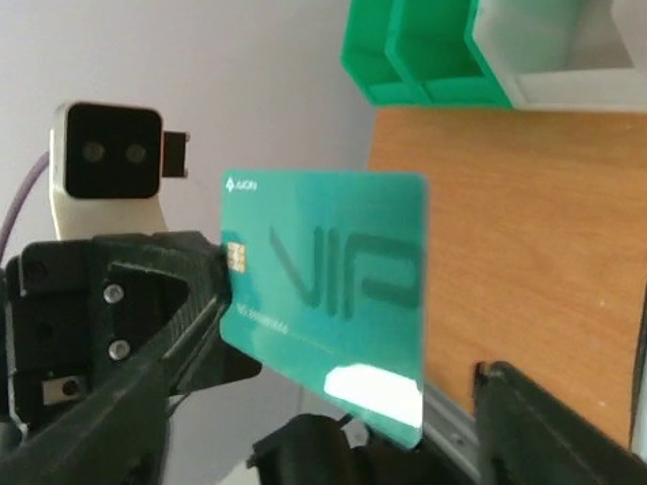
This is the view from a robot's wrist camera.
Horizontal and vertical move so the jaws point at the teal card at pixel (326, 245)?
0.1 centimetres right / 0.8 centimetres up.
